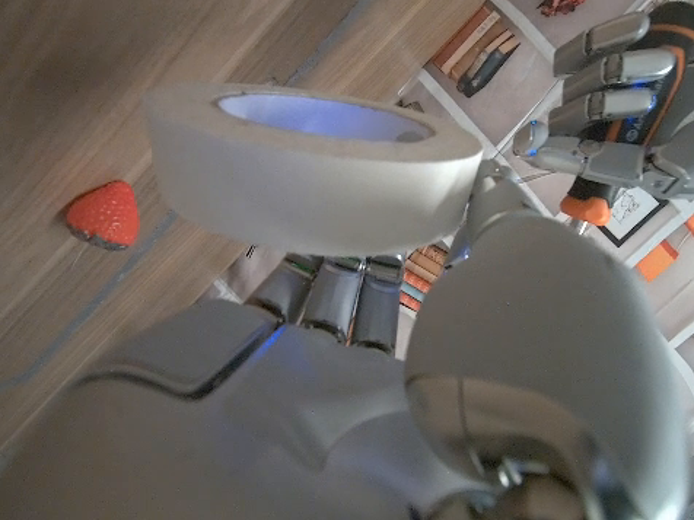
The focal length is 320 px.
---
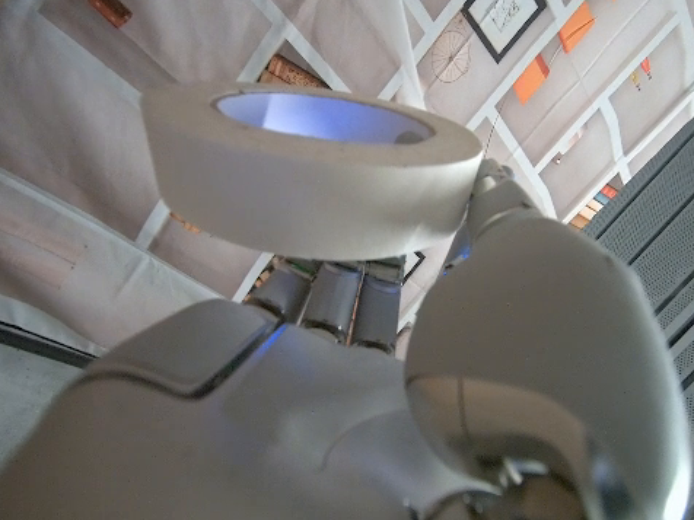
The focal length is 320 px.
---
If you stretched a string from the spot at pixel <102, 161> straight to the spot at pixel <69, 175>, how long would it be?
46mm
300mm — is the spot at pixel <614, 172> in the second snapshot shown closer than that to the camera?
No
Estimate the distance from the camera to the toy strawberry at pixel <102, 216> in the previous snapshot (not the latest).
262mm
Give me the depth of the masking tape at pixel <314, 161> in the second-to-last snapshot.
77mm
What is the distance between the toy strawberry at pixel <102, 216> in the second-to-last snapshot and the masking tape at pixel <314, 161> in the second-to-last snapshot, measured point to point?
249mm
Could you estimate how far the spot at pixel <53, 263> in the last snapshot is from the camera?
531mm
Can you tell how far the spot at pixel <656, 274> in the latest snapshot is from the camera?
1086mm
